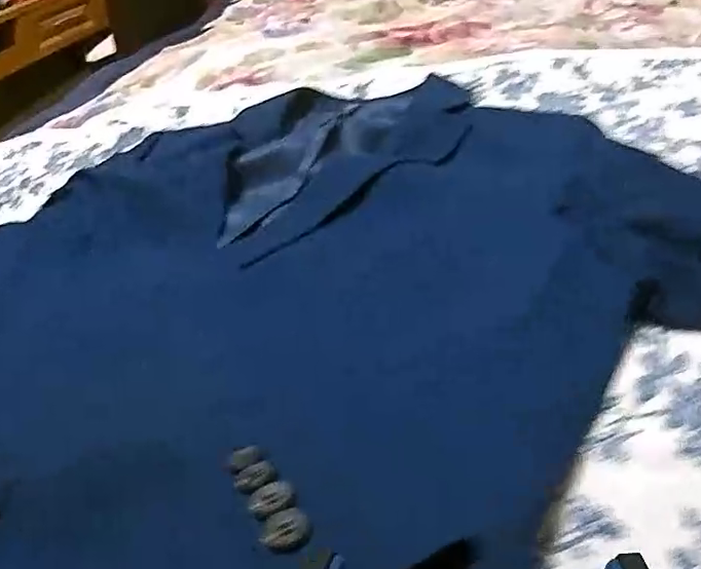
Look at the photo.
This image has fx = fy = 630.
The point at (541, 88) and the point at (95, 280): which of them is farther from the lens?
the point at (541, 88)

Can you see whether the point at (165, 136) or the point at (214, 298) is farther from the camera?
the point at (165, 136)

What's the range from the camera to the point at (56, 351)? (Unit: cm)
30.4 cm

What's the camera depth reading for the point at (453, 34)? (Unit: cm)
87.3 cm

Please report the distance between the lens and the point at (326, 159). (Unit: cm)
43.6 cm

